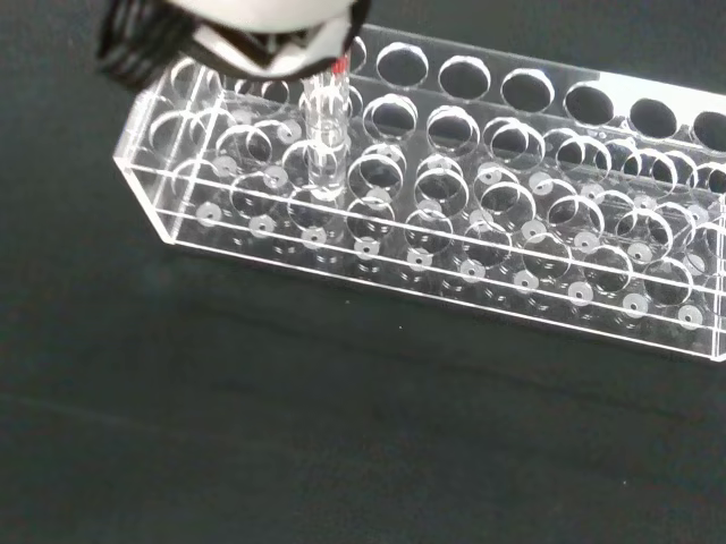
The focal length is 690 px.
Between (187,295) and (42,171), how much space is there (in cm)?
9.1

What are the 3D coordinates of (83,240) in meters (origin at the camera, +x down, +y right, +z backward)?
(-0.014, -0.125, -0.307)

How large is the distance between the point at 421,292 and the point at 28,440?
17.0cm

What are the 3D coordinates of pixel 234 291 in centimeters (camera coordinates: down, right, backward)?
(0.8, -5.8, -30.3)

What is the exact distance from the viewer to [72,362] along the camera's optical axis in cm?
28.9

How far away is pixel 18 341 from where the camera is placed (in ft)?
0.953

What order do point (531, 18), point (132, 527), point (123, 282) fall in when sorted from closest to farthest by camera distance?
1. point (132, 527)
2. point (123, 282)
3. point (531, 18)

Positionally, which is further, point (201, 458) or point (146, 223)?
point (146, 223)

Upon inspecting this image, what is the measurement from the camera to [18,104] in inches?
12.96

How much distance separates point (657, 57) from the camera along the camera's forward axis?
0.359 metres

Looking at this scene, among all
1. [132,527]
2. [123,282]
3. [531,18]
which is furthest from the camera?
[531,18]

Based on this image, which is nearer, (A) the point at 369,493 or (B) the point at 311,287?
(A) the point at 369,493

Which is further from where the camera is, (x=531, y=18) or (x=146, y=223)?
(x=531, y=18)

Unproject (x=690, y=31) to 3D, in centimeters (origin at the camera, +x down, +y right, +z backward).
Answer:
(-12.7, 16.9, -36.6)

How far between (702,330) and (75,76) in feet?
1.021

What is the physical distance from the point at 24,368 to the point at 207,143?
4.74 inches

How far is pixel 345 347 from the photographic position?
0.976ft

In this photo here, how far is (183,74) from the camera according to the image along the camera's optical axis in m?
0.281

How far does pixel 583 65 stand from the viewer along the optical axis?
355 millimetres

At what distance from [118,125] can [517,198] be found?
0.189 metres

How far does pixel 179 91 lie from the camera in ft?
0.919

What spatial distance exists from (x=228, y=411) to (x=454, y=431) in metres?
0.093

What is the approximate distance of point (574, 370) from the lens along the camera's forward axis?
300mm
